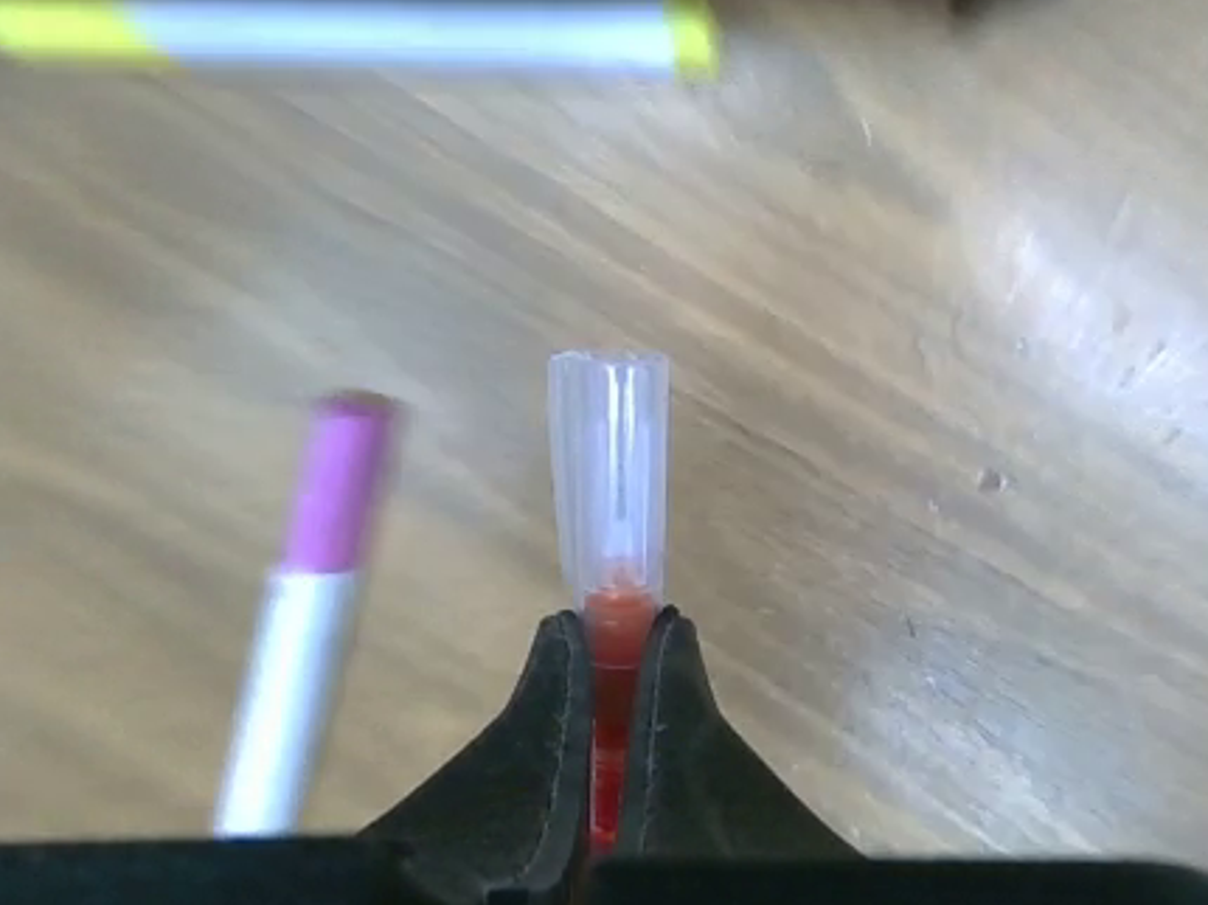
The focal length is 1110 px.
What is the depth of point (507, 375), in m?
0.196
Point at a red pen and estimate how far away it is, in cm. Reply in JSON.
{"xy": [611, 397], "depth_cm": 15.3}
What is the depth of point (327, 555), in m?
0.199
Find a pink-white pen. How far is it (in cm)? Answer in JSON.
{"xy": [299, 650], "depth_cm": 20.5}
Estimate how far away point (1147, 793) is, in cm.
20.7
